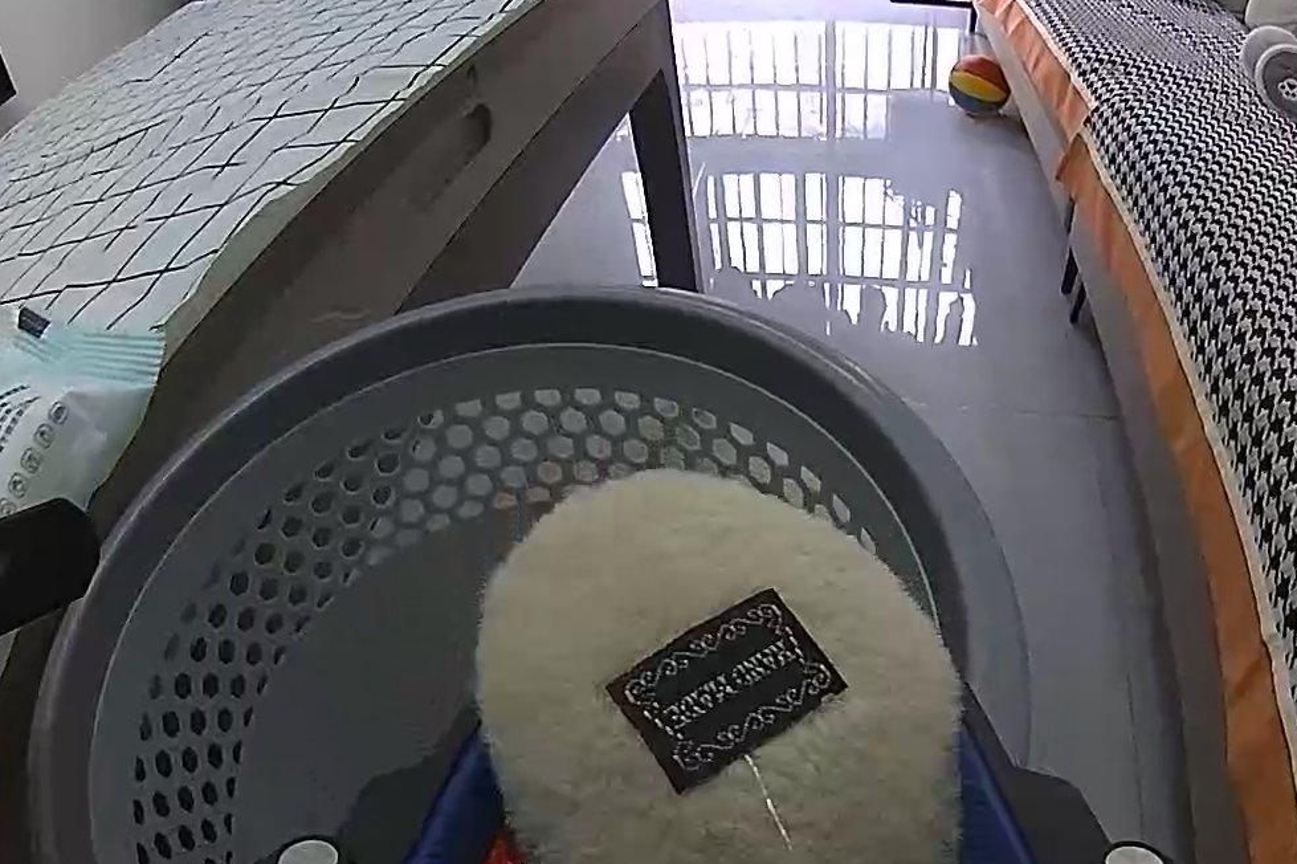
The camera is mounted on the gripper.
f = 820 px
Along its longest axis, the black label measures 2.4 cm.
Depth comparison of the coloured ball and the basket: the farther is the coloured ball.
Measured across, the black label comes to 1.6 cm.
